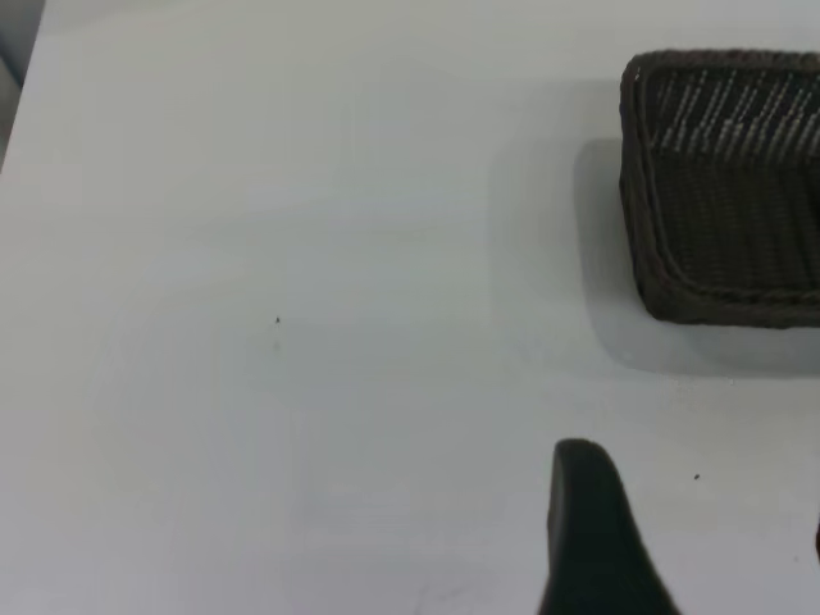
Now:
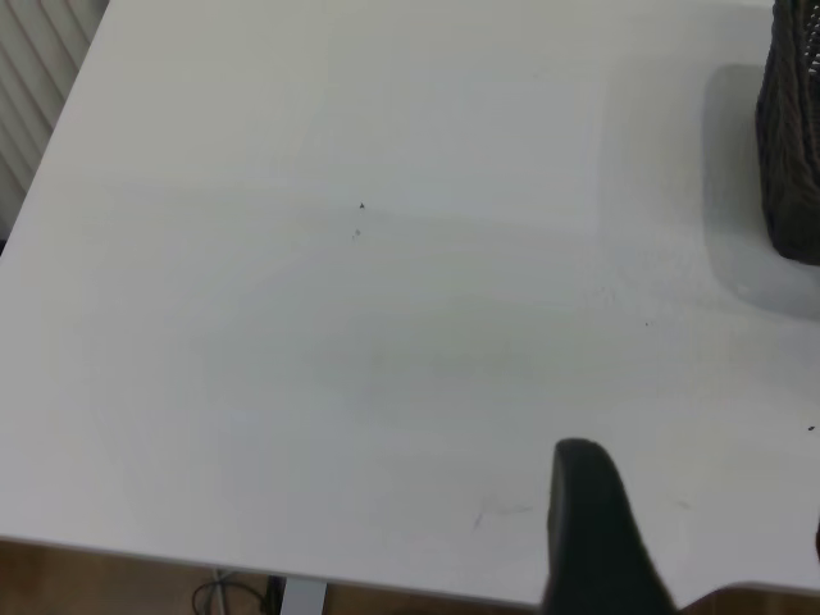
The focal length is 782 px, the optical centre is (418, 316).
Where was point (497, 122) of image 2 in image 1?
[392, 220]
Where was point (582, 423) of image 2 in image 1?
[499, 500]
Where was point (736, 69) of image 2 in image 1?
[599, 143]
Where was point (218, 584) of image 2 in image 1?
out of view
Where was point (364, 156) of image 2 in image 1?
[273, 269]
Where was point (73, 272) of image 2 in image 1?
[7, 421]
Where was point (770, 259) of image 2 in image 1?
[647, 322]
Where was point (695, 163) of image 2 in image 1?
[572, 239]
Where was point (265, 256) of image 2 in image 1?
[191, 380]
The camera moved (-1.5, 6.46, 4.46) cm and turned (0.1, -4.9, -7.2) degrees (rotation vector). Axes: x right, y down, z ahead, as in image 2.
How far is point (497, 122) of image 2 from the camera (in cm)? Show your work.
Same point in image 1: (392, 220)
Lens distortion: small
Without the rotation = (392, 220) rotated by (-0.1, 4.9, 7.2) degrees = (471, 223)
Disparity in y = 223 - 122 = 101 px
Pixels from centre = 223 - 316 = -93 px
Depth = (focal length * move down - pixels from centre * move ahead) / disparity = (782 * 6.46 - (-93) * 4.46) / 101 = (5051.72 - (-414.78)) / 101 = 5466.5 / 101 = 54.1 cm
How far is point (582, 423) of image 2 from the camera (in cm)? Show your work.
Same point in image 1: (499, 500)
Lens distortion: small
Without the rotation = (499, 500) rotated by (-0.1, 4.9, 7.2) degrees = (543, 517)
Disparity in y = 517 - 423 = 94 px
Pixels from centre = 517 - 316 = 201 px
Depth = (focal length * move down - pixels from centre * move ahead) / disparity = (782 * 6.46 - 201 * 4.46) / 94 = (5051.72 - 896.46) / 94 = 4155.26 / 94 = 44.2 cm
